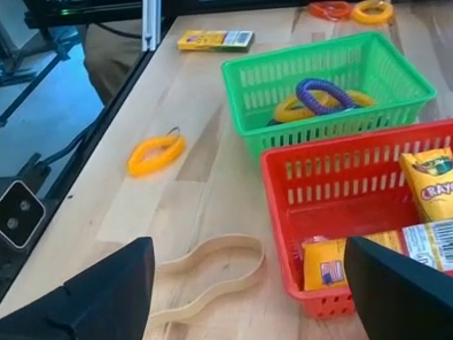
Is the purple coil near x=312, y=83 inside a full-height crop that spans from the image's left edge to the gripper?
no
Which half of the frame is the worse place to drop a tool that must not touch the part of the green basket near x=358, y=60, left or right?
right
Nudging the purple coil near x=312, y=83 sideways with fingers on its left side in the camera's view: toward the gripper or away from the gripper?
away from the gripper
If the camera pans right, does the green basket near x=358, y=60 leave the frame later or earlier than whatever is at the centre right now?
later
